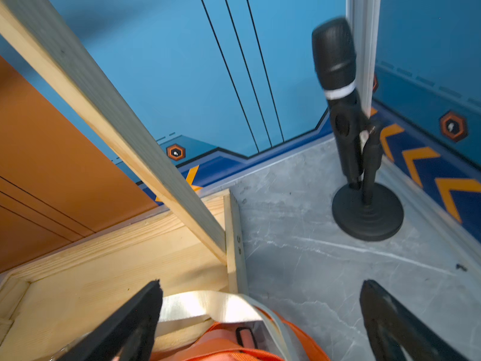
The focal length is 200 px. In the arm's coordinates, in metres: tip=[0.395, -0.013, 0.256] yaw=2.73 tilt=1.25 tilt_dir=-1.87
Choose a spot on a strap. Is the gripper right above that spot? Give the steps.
Strap: at (203, 304)
Where the gripper would land: (318, 351)
Gap right in the image ≈ -0.141 m
Gap up in the image ≈ 0.044 m
Image right, in the arm's axes = (cos(yaw), sin(yaw)) = (cos(2.73), sin(2.73)) = (-0.916, 0.400)
Image up, in the arm's axes = (-sin(yaw), cos(yaw)) = (-0.400, -0.916)
Move = gap right × image right + gap up × image up = -0.141 × (-0.916, 0.400) + 0.044 × (-0.400, -0.916) = (0.112, -0.097) m
New position = tip + move = (0.395, -0.013) + (0.112, -0.097) = (0.507, -0.110) m
Distance to move = √(0.112² + (-0.097)²) = 0.148 m
Lined up (within 0.02 m)? 0.148 ≥ 0.02, so no
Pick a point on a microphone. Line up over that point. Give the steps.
Microphone: at (350, 125)
Where the gripper would land: (318, 351)
Gap right in the image ≈ 0.094 m
Gap up in the image ≈ 0.194 m
Image right, in the arm's axes = (cos(yaw), sin(yaw)) = (cos(2.73), sin(2.73)) = (-0.916, 0.400)
Image up, in the arm's axes = (-sin(yaw), cos(yaw)) = (-0.400, -0.916)
Move = gap right × image right + gap up × image up = 0.094 × (-0.916, 0.400) + 0.194 × (-0.400, -0.916) = (-0.164, -0.140) m
New position = tip + move = (0.395, -0.013) + (-0.164, -0.140) = (0.231, -0.153) m
Distance to move = √((-0.164)² + (-0.140)²) = 0.216 m
Already lined up (within 0.02 m)? 0.216 ≥ 0.02, so no
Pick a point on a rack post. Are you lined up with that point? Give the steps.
Rack post: at (104, 109)
Where the gripper would land: (318, 351)
Gap right in the image ≈ -0.124 m
Gap up in the image ≈ 0.127 m
Image right, in the arm's axes = (cos(yaw), sin(yaw)) = (cos(2.73), sin(2.73)) = (-0.916, 0.400)
Image up, in the arm's axes = (-sin(yaw), cos(yaw)) = (-0.400, -0.916)
Move = gap right × image right + gap up × image up = -0.124 × (-0.916, 0.400) + 0.127 × (-0.400, -0.916) = (0.063, -0.166) m
New position = tip + move = (0.395, -0.013) + (0.063, -0.166) = (0.458, -0.179) m
Distance to move = √(0.063² + (-0.166)²) = 0.178 m
Lined up (within 0.02 m)? 0.178 ≥ 0.02, so no
